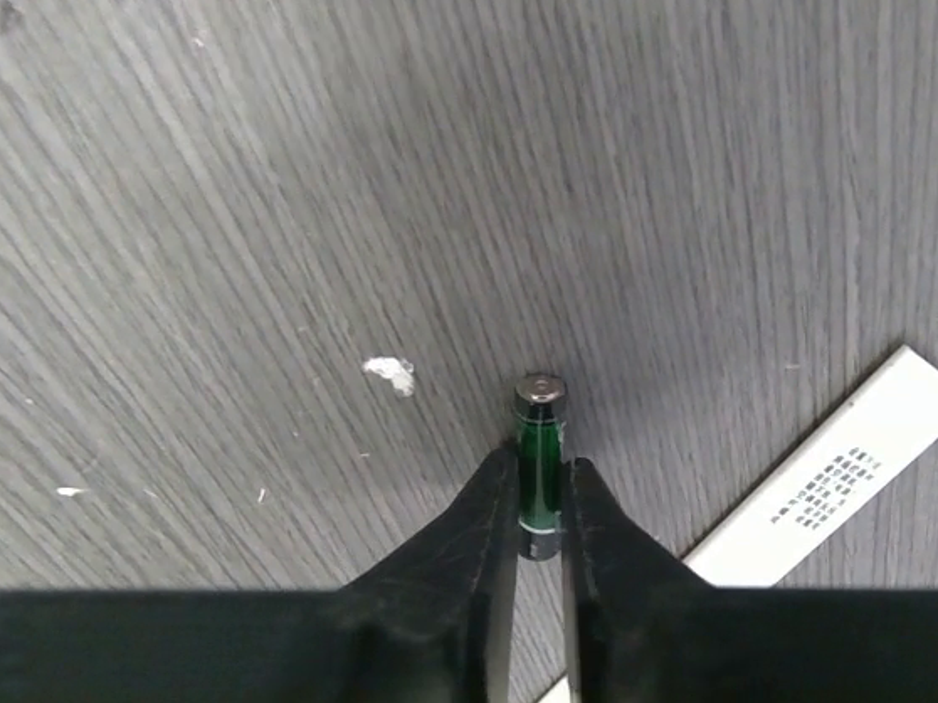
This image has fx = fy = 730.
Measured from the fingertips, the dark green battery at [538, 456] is 0.8 cm away.
